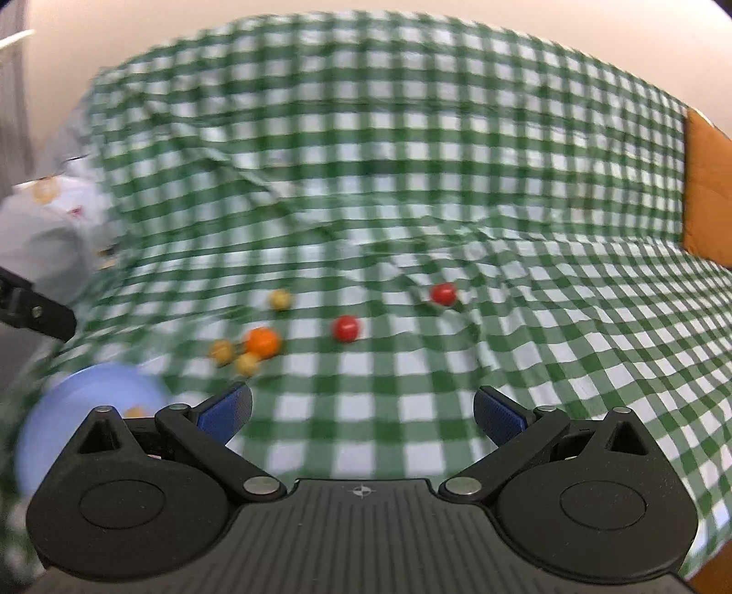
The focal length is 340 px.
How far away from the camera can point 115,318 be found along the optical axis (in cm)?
40.2

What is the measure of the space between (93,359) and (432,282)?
0.462 meters

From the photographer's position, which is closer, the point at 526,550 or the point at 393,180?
the point at 526,550

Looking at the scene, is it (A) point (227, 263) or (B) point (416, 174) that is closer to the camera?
(A) point (227, 263)

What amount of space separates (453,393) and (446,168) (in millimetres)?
422

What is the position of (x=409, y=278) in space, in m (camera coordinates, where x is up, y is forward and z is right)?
(0.038, 0.482, 0.064)

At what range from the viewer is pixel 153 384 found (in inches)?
11.60

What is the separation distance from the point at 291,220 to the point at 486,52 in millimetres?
490

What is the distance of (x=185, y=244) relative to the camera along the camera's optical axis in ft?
1.829

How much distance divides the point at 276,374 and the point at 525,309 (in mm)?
323

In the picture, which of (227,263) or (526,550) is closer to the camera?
(526,550)

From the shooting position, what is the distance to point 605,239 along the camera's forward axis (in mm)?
604

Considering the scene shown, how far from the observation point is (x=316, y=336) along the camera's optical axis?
15.58 inches

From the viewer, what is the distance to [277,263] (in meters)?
0.519

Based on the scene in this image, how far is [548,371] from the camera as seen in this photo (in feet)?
1.136

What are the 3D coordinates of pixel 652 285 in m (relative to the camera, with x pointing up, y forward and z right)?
(0.039, 0.486, 0.556)

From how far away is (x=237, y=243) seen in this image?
0.552 m

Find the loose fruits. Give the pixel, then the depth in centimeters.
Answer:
(262, 342), 36.4 centimeters
